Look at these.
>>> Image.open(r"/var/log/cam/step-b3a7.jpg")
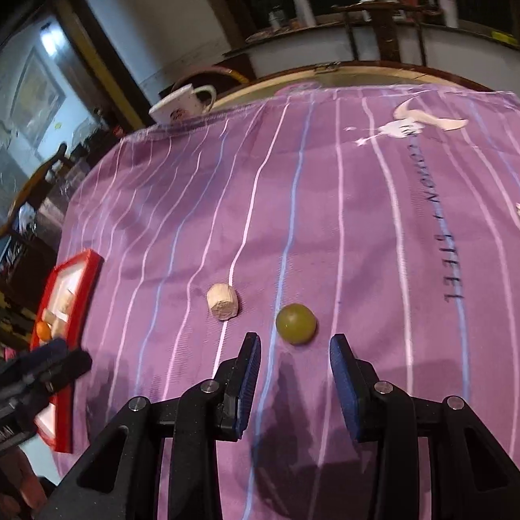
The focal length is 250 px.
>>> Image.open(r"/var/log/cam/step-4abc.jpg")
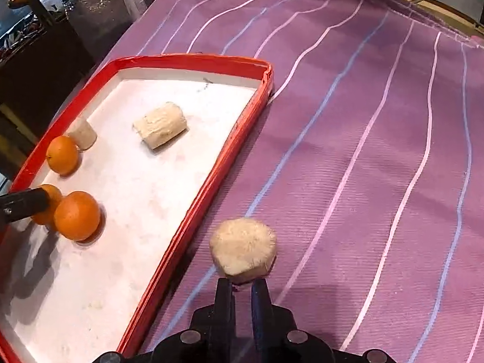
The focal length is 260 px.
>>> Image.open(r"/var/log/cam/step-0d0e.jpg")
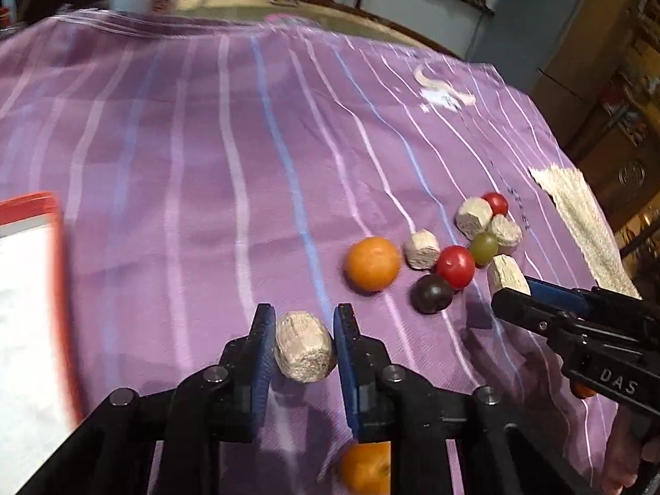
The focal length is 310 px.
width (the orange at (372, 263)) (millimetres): 39
